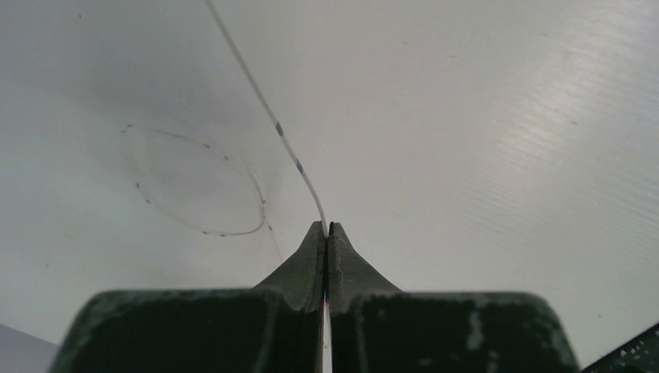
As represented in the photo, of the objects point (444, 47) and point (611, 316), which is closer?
point (444, 47)

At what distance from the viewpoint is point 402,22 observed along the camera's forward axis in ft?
0.525

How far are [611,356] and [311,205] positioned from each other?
0.835ft

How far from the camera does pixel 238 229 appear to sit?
259 millimetres

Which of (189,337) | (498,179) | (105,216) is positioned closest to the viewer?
(189,337)

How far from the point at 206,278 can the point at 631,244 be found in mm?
314

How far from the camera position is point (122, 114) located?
8.72 inches

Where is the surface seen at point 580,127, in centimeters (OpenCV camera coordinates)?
(12.8, -3.1, 16.9)

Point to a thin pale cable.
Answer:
[289,148]

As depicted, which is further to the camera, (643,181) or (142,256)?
(142,256)

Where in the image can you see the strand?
[247, 232]

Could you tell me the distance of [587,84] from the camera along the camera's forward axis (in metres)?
0.158

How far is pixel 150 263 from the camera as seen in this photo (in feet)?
1.000

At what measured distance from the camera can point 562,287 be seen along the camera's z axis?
22.6 centimetres

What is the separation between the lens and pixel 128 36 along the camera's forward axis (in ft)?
0.625

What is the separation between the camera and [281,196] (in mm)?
232

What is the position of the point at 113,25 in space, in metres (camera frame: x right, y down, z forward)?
(-0.125, -0.093, 0.189)

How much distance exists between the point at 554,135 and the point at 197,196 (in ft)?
0.761

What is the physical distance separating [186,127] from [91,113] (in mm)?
71
